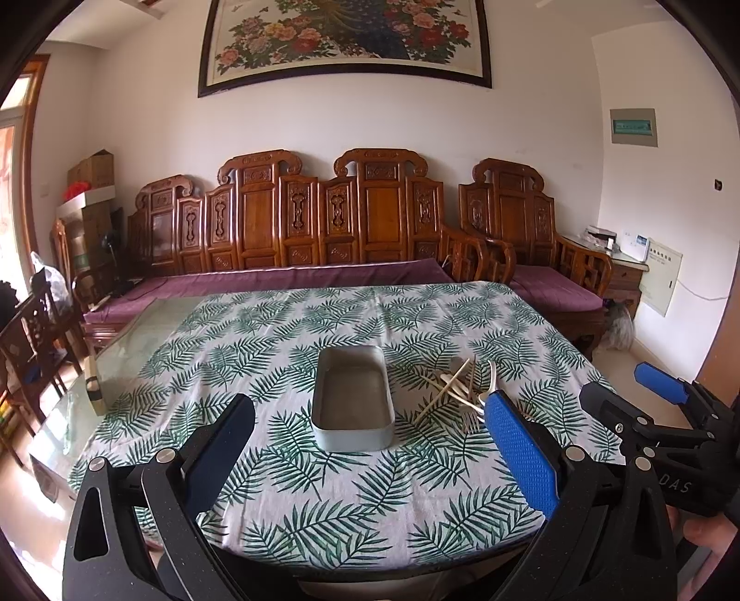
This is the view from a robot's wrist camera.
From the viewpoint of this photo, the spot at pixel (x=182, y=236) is 1.46 metres away.
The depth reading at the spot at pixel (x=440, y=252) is 1.55 metres.
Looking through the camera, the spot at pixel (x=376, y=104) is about 1.31 metres away.
